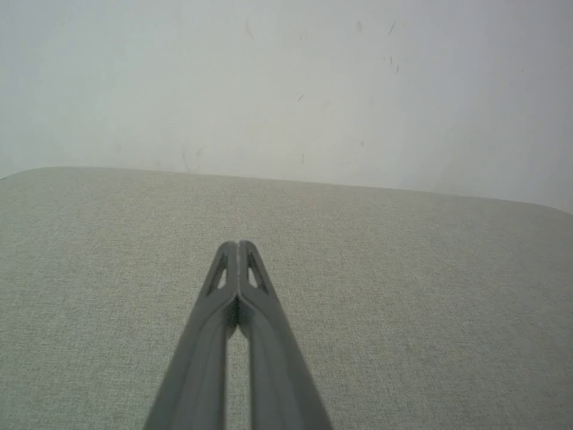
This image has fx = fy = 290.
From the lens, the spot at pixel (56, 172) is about 0.452m away.
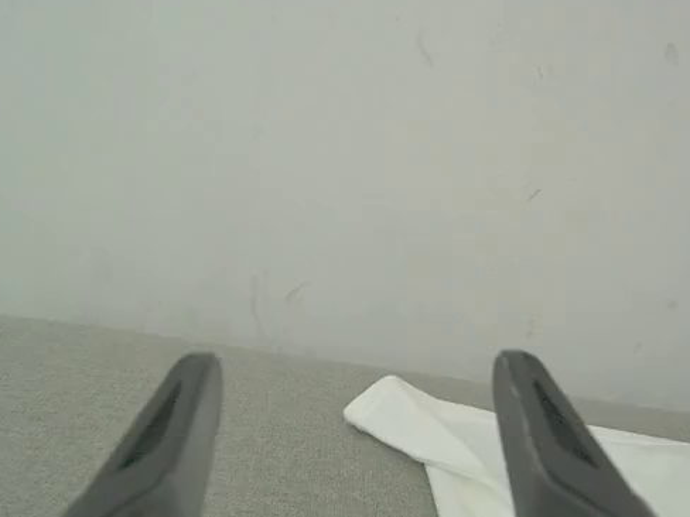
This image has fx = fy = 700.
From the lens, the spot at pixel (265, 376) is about 0.468m away.
